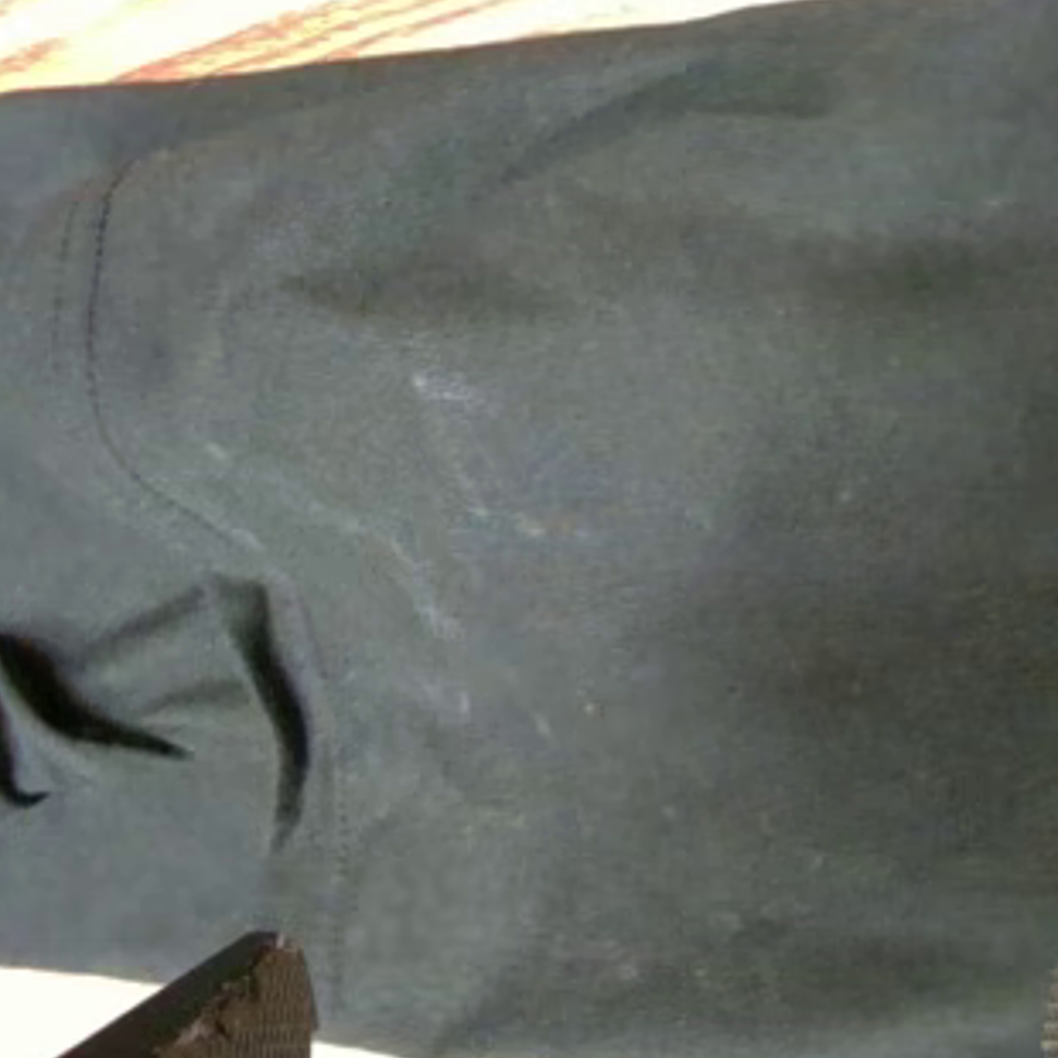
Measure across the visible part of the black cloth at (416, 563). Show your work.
True size ≈ 21.2 cm
Edges: (416, 59), (416, 1056)
Size in the image = 1056 − 59 = 997 px
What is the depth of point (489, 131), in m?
0.182
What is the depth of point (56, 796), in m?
0.264
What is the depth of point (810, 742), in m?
0.201
